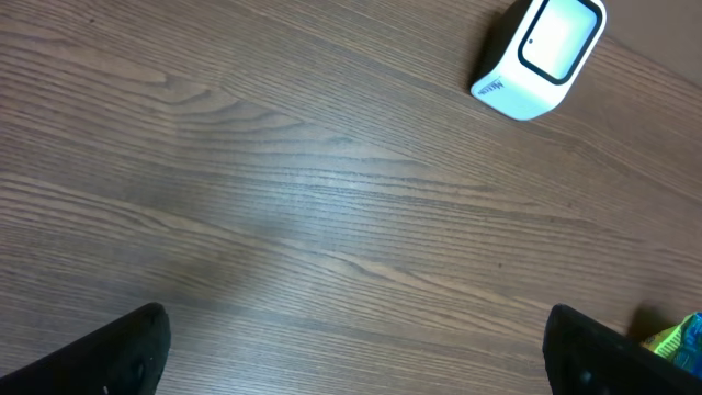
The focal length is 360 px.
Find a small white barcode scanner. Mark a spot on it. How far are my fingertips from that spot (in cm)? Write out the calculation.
Where the fingertips would meet: at (350, 324), depth: about 9.5 cm
Small white barcode scanner: at (546, 32), depth: about 36.3 cm
Forward = object depth - fingertip depth = 36.3 - 9.5 = 26.8 cm
Right of the fingertips: about 20.0 cm
Down from the fingertips: about -20.5 cm
Straight-line distance = sqrt(forward^2 + right^2 + down^2) = sqrt(26.8^2 + 20.0^2 + (-20.5)^2) = 39.2 cm
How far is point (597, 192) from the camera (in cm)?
48.1
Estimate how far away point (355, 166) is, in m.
0.38
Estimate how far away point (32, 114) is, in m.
0.30
